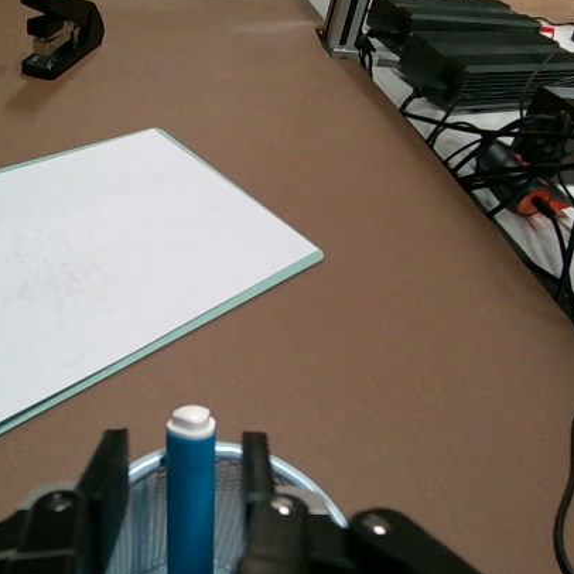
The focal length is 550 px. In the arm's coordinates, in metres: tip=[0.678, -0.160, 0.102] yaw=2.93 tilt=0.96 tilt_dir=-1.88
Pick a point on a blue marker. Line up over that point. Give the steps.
Blue marker: at (190, 504)
Spot straight below the gripper: (188, 464)
Offset right in the picture: about 0.002 m
Offset up in the picture: about -0.009 m
Picture right, in the arm's axes = (cos(yaw), sin(yaw)) = (cos(2.93), sin(2.93)) = (-0.978, 0.210)
Picture up, in the arm's axes = (-sin(yaw), cos(yaw)) = (-0.210, -0.978)
Move = offset right * picture right + offset up * picture up = 0.002 * (-0.978, 0.210) + (-0.009) * (-0.210, -0.978) = (0.000, 0.009) m
Goal = tip + move = (0.678, -0.160) + (0.000, 0.009) = (0.678, -0.151) m
Length of the move = sqrt(0.000^2 + 0.009^2) = 0.009 m
Lined up before moving (within 0.02 m)? 0.009 < 0.02, so yes
